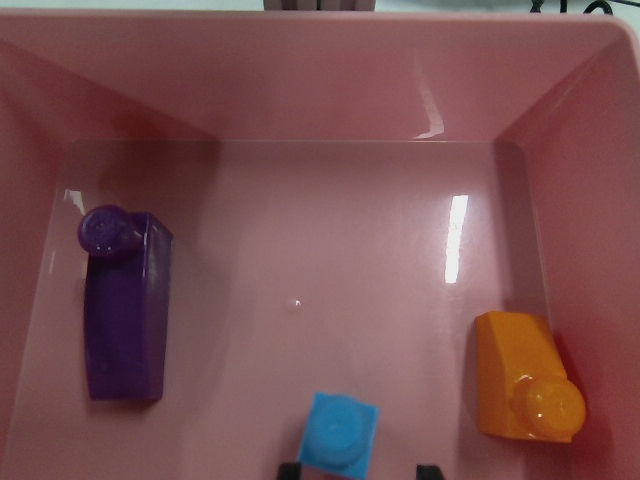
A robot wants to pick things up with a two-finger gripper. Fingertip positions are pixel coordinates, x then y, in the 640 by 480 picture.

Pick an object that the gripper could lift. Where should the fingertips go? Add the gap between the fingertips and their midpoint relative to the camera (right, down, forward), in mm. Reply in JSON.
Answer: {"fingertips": [[71, 306], [173, 303]], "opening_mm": 53, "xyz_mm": [-104, 35, 243]}

